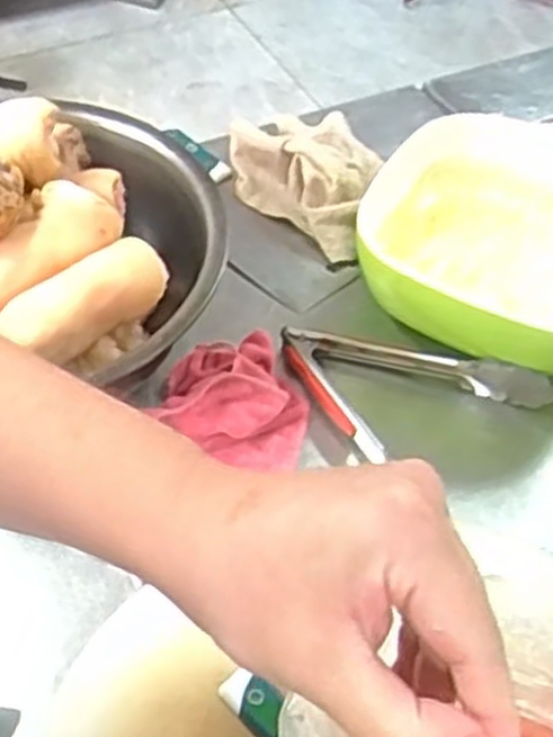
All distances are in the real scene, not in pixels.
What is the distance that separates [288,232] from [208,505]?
0.654 m

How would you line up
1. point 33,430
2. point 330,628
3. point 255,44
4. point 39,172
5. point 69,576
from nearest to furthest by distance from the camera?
1. point 330,628
2. point 33,430
3. point 69,576
4. point 39,172
5. point 255,44

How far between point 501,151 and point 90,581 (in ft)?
1.848

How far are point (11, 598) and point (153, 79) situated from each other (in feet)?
7.525

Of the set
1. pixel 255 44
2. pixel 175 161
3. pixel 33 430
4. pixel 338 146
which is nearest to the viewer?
pixel 33 430

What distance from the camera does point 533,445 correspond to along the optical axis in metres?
0.771

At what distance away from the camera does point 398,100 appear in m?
1.107

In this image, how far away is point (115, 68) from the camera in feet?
8.977

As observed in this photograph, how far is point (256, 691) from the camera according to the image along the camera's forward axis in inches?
21.37

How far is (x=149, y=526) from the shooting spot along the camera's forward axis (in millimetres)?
288

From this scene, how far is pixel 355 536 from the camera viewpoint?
267mm

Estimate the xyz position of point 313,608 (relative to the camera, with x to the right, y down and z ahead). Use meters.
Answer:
(0.011, 0.072, 0.268)

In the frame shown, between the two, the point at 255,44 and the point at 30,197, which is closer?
the point at 30,197

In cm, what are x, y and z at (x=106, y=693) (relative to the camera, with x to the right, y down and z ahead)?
(-11.3, 21.6, 57.7)

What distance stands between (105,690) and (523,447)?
15.54 inches

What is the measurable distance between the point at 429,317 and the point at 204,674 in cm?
36.0

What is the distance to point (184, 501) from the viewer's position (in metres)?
0.296

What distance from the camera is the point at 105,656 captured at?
59.9 centimetres

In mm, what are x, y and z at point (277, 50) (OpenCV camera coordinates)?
(-7, -933, 2796)

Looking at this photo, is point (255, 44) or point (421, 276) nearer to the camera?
point (421, 276)

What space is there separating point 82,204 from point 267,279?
22.0 cm

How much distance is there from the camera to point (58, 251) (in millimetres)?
715

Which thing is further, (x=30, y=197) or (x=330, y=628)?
(x=30, y=197)
